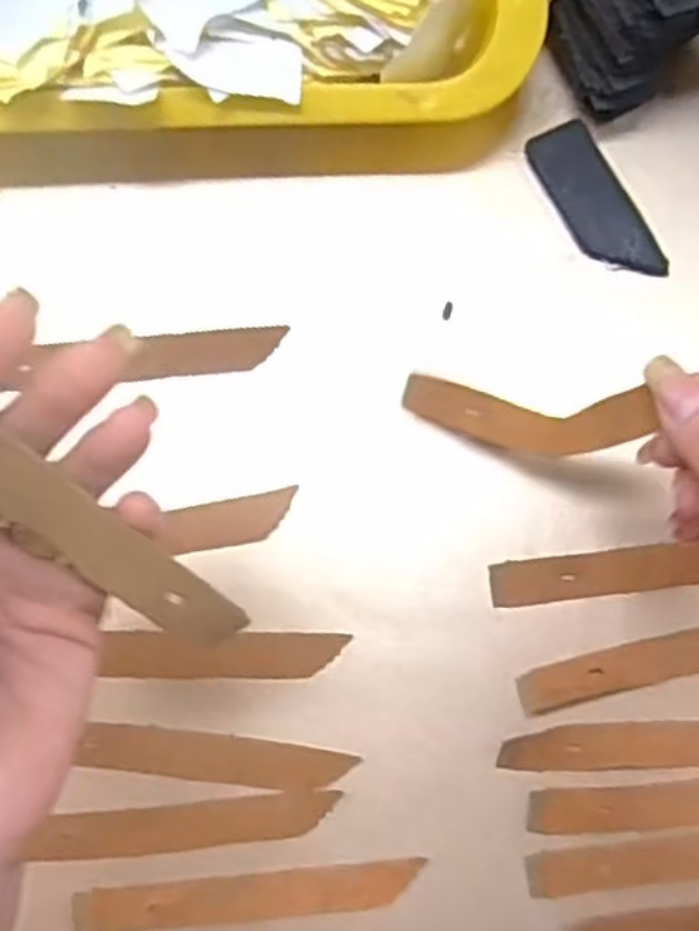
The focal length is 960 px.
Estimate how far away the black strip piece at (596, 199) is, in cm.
36.9
